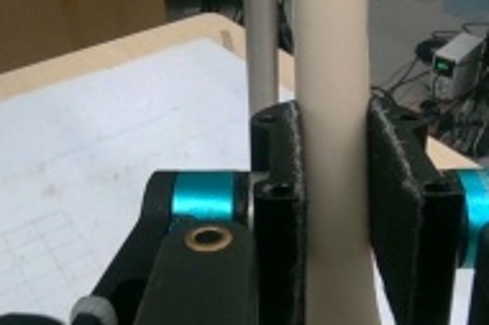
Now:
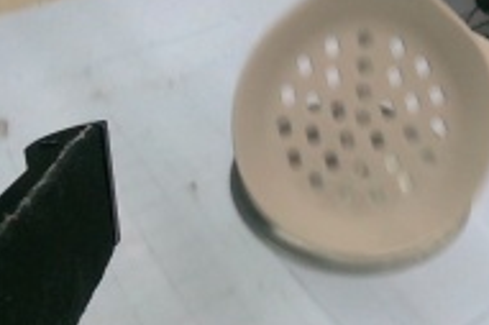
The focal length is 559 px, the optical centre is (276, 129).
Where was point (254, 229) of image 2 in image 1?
hidden
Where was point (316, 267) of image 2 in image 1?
out of view
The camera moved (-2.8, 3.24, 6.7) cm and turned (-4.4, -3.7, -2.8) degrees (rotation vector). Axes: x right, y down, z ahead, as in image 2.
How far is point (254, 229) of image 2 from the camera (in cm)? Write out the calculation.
In image 1: hidden, so can't triangulate
Depth: about 31.6 cm
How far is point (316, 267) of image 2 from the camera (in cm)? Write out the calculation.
In image 1: out of view, so can't triangulate
Depth: about 29.6 cm
